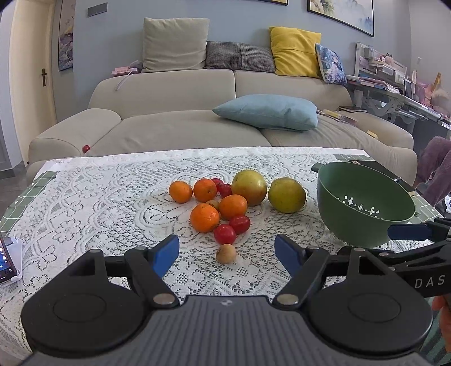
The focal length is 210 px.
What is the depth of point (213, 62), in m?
1.231
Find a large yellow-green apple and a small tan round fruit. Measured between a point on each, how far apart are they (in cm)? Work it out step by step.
Large yellow-green apple: pixel (249, 184), depth ≈ 36.0 cm
Small tan round fruit: pixel (226, 256), depth ≈ 26.5 cm
Gap in the image plane ≈ 10.3 cm
Depth gap = 36.0 - 26.5 = 9.5 cm
Total distance = √(gap in the image plane² + depth gap²) = √(10.3² + 9.5²) = 14.0 cm
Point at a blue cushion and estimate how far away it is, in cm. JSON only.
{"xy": [260, 111], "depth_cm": 83.1}
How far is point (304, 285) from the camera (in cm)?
6.7
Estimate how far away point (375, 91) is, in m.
1.167
